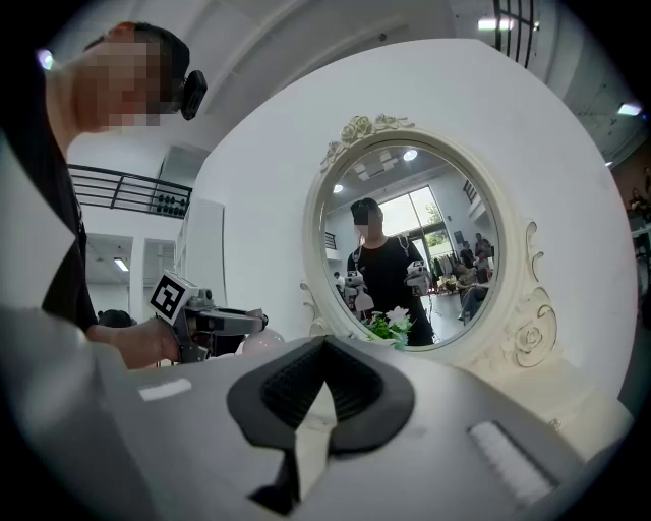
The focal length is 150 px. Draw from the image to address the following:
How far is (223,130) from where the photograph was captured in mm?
3203

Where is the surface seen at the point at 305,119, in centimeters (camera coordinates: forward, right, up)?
(57.1, -9.1, 65.8)

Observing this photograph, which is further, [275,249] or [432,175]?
[275,249]

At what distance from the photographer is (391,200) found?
37.4 centimetres

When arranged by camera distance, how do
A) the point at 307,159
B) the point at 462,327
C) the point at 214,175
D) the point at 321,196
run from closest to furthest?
the point at 462,327
the point at 321,196
the point at 307,159
the point at 214,175

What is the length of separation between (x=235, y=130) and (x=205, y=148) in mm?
3646

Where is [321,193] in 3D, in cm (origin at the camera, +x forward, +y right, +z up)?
(45.6, -1.0, 20.5)

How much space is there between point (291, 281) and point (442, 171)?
56.3cm

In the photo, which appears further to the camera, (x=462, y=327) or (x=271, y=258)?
(x=271, y=258)

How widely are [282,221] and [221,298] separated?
72.7 cm

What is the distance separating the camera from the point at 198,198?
2.943ft

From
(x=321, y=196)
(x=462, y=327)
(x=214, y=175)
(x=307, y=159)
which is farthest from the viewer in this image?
(x=214, y=175)

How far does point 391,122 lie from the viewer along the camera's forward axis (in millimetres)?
313

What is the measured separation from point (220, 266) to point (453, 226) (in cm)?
121.4

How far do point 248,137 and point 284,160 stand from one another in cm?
73.9

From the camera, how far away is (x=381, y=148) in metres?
0.39

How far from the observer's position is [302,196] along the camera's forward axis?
53.0 centimetres

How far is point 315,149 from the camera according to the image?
0.51m

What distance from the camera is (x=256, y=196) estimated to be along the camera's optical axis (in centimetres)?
74.1

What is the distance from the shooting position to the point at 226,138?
1.44 meters

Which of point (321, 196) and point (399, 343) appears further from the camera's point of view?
point (321, 196)

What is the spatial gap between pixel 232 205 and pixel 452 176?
118.0cm

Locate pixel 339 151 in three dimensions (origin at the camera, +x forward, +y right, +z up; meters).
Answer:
(0.400, 0.042, 0.322)
